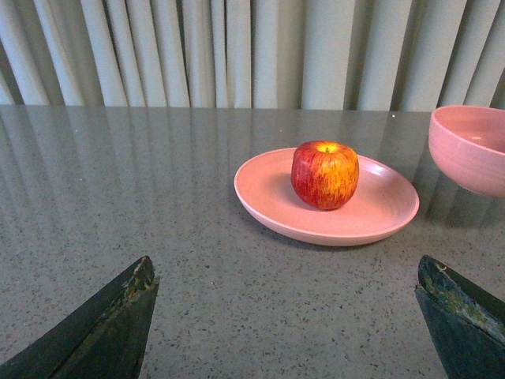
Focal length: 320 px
Input: which object is farther from the fingertips, the plate at column 383, row 205 or the apple? just the name please.
Options: the apple | the plate
Output: the plate
Input: hey, in this photo is the apple on the left or right side of the bowl at column 469, row 167?
Options: left | right
Output: left
